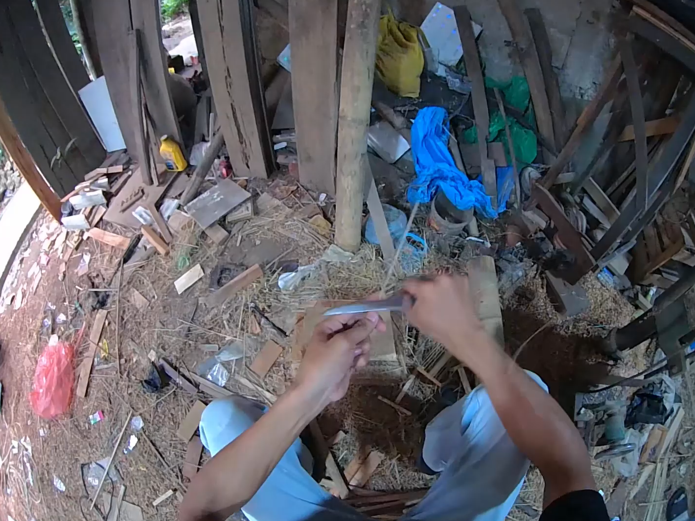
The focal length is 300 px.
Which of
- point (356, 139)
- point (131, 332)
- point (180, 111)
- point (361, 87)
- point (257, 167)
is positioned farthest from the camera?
point (180, 111)

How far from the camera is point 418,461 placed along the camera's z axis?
2.201 ft

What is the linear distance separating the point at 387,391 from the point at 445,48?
1172 millimetres

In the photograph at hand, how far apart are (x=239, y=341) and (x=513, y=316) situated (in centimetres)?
88.0

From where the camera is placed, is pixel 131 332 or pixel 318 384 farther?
pixel 131 332

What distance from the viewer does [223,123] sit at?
110.0cm

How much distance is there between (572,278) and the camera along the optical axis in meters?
0.873

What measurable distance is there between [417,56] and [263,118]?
64.0 centimetres

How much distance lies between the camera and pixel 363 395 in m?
0.748

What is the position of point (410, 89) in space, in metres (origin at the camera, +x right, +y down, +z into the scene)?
(0.208, -0.589, 0.897)

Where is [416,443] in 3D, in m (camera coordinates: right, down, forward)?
(0.179, 0.495, 0.685)

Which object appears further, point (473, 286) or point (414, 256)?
point (414, 256)

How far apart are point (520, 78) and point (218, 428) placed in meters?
1.412

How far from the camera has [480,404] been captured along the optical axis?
0.376 metres

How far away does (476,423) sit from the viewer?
0.363 meters

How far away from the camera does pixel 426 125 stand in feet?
2.908

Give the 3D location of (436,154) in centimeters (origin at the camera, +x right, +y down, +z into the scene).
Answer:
(29.0, -35.2, 92.3)

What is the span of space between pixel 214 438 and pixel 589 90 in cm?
163.0

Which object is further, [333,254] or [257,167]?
[257,167]

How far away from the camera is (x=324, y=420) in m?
0.721

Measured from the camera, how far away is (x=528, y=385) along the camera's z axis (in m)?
0.289

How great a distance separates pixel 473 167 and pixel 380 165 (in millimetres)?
366

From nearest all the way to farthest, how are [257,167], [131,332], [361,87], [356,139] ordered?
[361,87] → [356,139] → [131,332] → [257,167]
